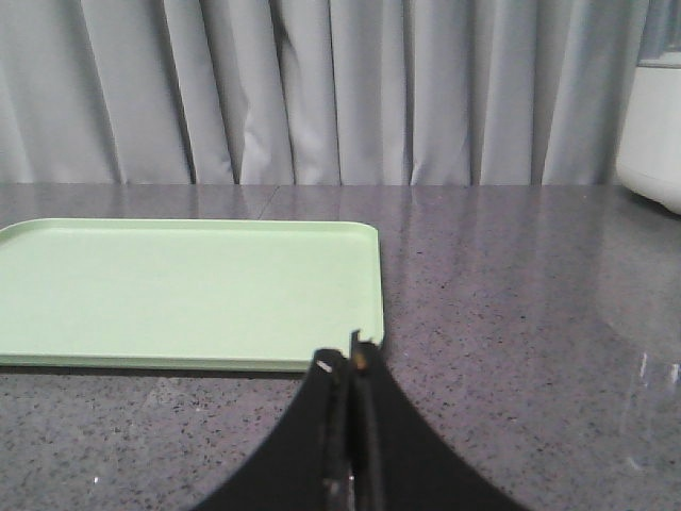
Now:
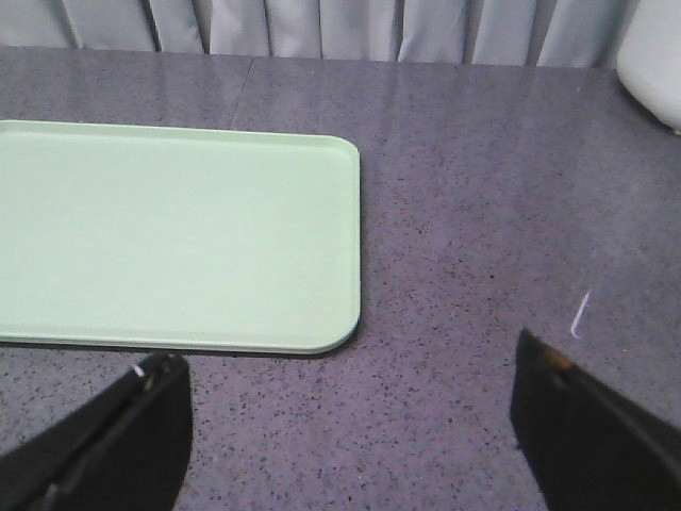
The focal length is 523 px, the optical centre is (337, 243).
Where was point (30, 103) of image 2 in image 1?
[73, 214]
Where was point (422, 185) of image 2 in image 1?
[442, 257]
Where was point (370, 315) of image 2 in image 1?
[396, 346]
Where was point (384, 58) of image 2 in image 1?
[398, 182]
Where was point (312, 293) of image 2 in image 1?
[333, 329]
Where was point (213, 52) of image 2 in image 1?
[243, 183]
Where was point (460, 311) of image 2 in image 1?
[492, 342]
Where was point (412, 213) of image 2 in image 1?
[433, 274]
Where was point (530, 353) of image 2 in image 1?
on the gripper
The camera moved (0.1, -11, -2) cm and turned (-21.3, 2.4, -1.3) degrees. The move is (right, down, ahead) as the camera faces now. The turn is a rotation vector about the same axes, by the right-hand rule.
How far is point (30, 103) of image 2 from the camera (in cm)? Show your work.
Same point in image 1: (73, 214)
Lens distortion: small
With the camera's turn undone = (73, 214) rotated by (21.3, -2.4, 1.3) degrees = (19, -6)
Shift in y = -6 - 103 = -109 px
Pixels from centre = -6 - 243 = -249 px
Depth = (focal length * move down - pixels from centre * move ahead) / shift = (523 * (-11) - (-249) * (-2)) / (-109) = (-5753 - 498) / (-109) = -6251 / (-109) = 57.3 cm
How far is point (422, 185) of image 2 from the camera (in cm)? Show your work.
Same point in image 1: (442, 257)
Lens distortion: small
With the camera's turn undone = (442, 257) rotated by (21.3, -2.4, 1.3) degrees = (427, 58)
Shift in y = 58 - 185 = -127 px
Pixels from centre = 58 - 243 = -185 px
Depth = (focal length * move down - pixels from centre * move ahead) / shift = (523 * (-11) - (-185) * (-2)) / (-127) = (-5753 - 370) / (-127) = -6123 / (-127) = 48.2 cm
